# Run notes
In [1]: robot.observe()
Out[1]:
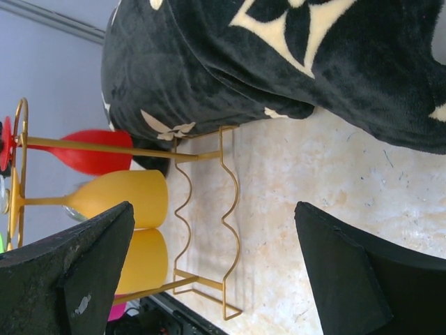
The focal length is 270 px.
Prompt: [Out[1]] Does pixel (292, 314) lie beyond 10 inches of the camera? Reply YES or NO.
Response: YES

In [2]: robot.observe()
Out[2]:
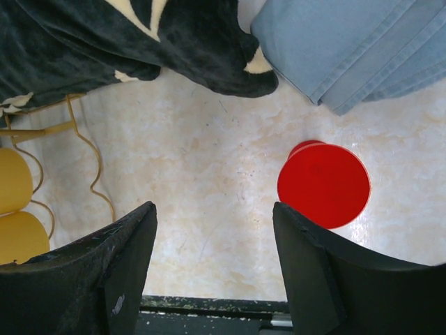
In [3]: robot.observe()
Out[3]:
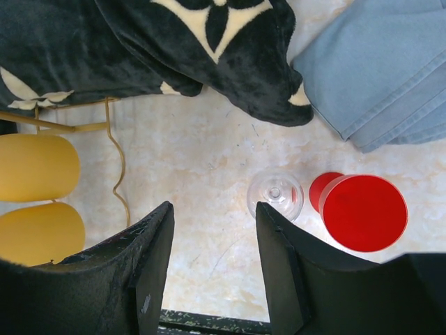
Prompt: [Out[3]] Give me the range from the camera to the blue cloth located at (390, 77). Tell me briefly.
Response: Its depth is about 15.5 inches.

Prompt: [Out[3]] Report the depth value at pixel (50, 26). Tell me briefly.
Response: It's 13.8 inches away.

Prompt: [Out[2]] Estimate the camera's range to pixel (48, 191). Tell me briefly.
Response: That's 21.9 inches.

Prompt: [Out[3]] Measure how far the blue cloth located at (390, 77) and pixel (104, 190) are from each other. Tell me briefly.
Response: approx 20.6 inches

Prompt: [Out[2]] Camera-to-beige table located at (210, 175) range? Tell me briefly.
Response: Around 18.1 inches.

